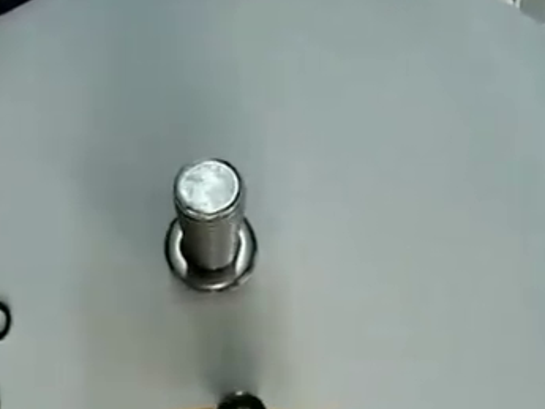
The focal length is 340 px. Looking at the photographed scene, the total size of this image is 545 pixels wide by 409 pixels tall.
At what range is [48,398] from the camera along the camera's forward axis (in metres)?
0.105

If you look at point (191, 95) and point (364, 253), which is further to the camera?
point (191, 95)

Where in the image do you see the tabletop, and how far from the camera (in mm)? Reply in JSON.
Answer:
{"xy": [422, 122], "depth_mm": 204}

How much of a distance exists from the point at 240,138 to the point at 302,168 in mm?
35

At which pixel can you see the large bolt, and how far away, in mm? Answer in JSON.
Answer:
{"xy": [212, 223], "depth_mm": 84}

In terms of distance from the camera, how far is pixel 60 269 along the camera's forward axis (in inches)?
5.16

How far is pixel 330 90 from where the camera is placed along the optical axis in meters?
0.200

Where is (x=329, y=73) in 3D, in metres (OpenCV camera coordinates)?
(0.039, -0.087, 0.208)

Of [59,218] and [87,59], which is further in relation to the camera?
[87,59]

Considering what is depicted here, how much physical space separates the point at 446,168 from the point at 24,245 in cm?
24.2

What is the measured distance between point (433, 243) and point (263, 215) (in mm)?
93

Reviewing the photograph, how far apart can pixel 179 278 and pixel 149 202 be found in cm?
4.0

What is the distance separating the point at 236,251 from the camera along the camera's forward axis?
123mm

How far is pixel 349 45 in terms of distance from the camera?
0.745 feet

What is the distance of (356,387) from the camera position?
0.425 ft

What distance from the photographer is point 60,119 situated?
16.6cm

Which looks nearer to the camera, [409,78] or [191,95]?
[191,95]

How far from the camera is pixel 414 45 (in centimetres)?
24.7

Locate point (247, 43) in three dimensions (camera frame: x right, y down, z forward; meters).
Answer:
(-0.014, -0.111, 0.210)
